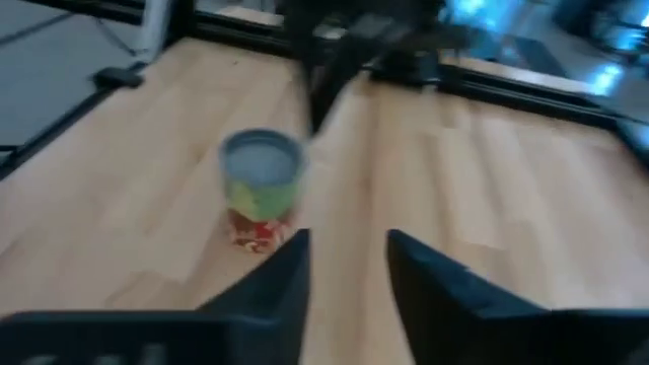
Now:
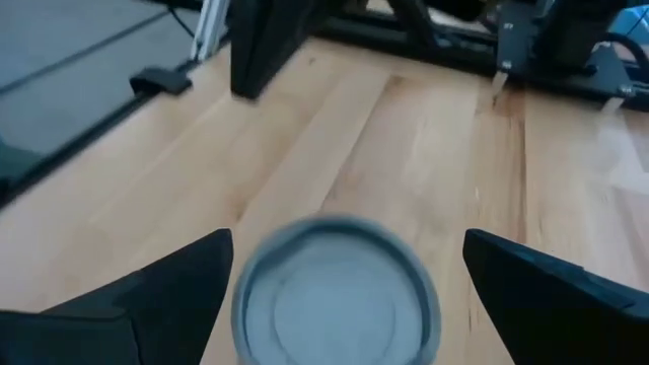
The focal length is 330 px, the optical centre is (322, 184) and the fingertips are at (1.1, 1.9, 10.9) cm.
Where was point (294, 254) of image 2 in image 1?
[243, 146]
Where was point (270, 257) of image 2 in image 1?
[232, 142]
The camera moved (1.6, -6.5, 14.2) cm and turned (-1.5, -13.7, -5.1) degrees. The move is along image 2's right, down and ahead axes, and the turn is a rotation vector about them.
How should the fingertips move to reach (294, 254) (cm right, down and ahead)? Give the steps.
Match in image 1: (243, 146)
Lens distortion: small
Corrected for the turn = (243, 146) rotated by (1.5, 13.7, 5.1) degrees = (327, 135)
Parallax in y = 135 - 254 = -119 px
Pixels from centre = 135 - 184 = -49 px
Depth = (focal length × move down - pixels from centre × move ahead) / parallax = (330 × (-6.5) - (-49) × 14.2) / (-119) = (-2145 - (-695.8)) / (-119) = -1449.2 / (-119) = 12.2 cm
Right of the camera = (x - centre x) × depth / focal length = (294 - 322) × 12.2 / 330 = -1.0 cm
Down from the camera = (y - centre y) × depth / focal length = (254 - 184) × 12.2 / 330 = 2.6 cm
From the fingertips = (right, down, depth) - fingertips = (-1.0, 2.6, 12.2) - (1.1, 1.9, 10.9) = (-2.1, 0.7, 1.3) cm
Between the fingers? maybe
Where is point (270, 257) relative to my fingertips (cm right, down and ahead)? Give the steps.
Match in image 1: (232, 142)
Lens distortion: small
Corrected for the turn = (232, 142) rotated by (1.5, 13.7, 5.1) degrees = (317, 131)
Parallax in y = 131 - 257 = -126 px
Pixels from centre = 131 - 184 = -53 px
Depth = (focal length × move down - pixels from centre × move ahead) / parallax = (330 × (-6.5) - (-53) × 14.2) / (-126) = (-2145 - (-752.6)) / (-126) = -1392.4 / (-126) = 11.1 cm
Right of the camera = (x - centre x) × depth / focal length = (270 - 322) × 11.1 / 330 = -1.7 cm
Down from the camera = (y - centre y) × depth / focal length = (257 - 184) × 11.1 / 330 = 2.5 cm
From the fingertips = (right, down, depth) - fingertips = (-1.7, 2.5, 11.1) - (1.1, 1.9, 10.9) = (-2.8, 0.6, 0.2) cm
Between the fingers? maybe
